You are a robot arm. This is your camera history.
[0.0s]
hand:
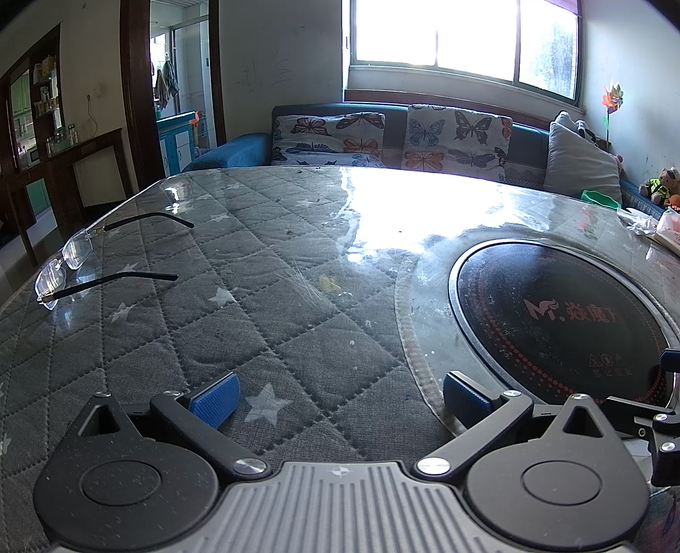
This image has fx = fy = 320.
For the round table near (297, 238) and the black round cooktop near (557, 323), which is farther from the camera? It's the round table.
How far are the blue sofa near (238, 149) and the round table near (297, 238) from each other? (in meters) They're about 1.250 metres apart.
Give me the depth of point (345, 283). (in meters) I'd estimate 0.228 metres.
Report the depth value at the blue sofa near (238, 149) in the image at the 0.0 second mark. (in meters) Close to 1.278 metres.
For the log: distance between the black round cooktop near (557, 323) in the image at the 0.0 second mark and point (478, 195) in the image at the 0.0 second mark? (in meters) Just about 0.263 metres.
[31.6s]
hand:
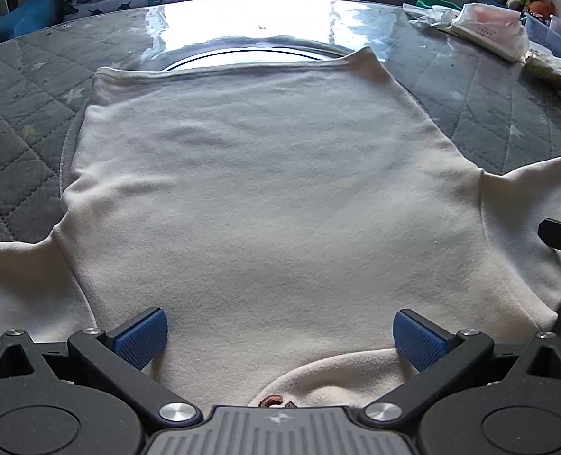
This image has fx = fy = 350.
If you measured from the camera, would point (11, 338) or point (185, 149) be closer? Point (11, 338) is in front.
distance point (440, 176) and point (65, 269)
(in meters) Close to 0.238 metres.
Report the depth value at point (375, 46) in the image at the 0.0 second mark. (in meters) 1.911 metres, roughly.
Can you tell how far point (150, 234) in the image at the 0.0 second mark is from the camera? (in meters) 0.303 metres from the camera.
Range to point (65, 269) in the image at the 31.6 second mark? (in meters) Close to 0.156 metres.
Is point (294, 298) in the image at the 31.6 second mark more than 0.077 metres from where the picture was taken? yes
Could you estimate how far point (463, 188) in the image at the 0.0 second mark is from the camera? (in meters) 0.420 metres or so.
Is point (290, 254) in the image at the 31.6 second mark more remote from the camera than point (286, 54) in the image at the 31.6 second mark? no
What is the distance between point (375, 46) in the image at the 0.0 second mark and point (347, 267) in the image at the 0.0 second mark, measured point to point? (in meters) Straight line: 2.591 metres.
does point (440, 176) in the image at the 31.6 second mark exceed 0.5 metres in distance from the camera no
